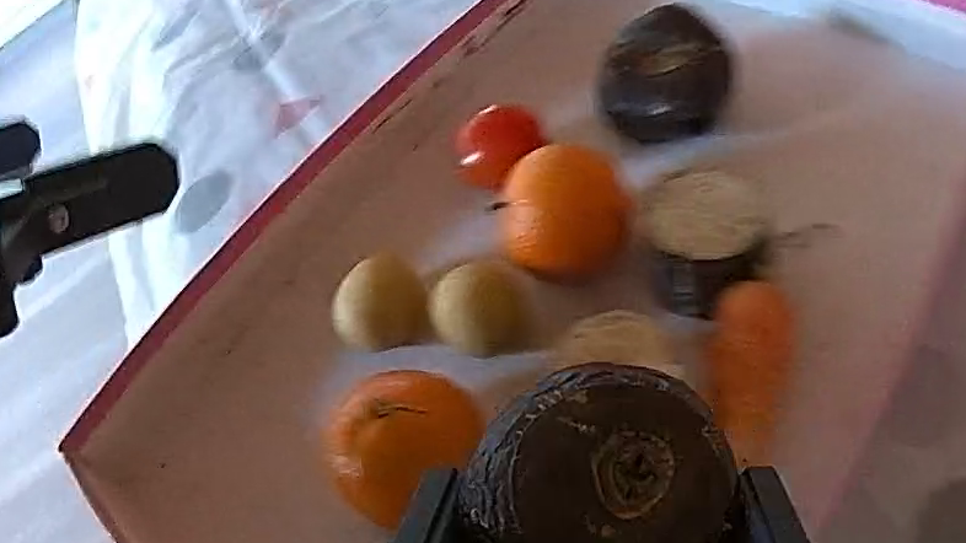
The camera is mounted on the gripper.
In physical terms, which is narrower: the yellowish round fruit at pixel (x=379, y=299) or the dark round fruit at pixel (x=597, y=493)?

yellowish round fruit

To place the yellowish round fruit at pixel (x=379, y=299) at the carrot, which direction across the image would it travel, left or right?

right

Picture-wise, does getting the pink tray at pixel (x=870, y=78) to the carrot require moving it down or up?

down

